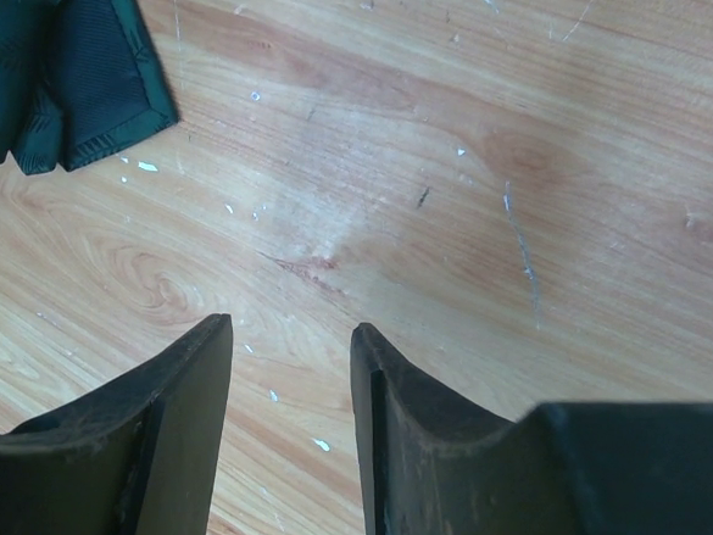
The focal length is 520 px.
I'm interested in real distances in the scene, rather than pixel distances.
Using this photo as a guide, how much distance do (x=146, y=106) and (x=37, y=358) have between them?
14.9 cm

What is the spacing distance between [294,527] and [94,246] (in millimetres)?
146

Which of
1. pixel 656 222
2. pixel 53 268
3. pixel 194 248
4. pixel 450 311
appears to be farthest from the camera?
pixel 53 268

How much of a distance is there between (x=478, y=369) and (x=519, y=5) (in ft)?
0.347

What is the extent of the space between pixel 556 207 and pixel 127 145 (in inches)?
5.86

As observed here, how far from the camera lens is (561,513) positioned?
0.033 meters

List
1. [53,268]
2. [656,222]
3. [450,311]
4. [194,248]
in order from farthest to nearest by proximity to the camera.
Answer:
[53,268], [194,248], [450,311], [656,222]

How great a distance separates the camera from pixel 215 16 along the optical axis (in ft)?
0.547

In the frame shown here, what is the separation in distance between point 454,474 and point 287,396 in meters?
0.159

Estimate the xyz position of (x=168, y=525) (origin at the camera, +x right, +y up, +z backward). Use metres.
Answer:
(-0.031, -0.042, -0.082)

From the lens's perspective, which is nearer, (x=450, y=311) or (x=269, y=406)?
(x=450, y=311)

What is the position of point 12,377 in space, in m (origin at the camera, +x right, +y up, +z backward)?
(-0.180, -0.058, -0.257)

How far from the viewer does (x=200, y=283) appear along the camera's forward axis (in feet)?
0.652

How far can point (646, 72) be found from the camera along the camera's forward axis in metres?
0.135

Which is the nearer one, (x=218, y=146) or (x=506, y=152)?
(x=506, y=152)

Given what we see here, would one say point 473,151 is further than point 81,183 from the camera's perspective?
No

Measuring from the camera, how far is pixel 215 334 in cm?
12.8

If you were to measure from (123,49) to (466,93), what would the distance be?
0.392ft

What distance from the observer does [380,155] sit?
162 mm

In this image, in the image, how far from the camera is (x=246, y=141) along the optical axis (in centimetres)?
17.6

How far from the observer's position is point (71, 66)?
18.5 cm

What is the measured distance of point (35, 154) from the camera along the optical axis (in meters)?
0.192

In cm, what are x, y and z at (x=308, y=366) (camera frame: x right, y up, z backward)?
(-1.8, -3.6, -19.3)
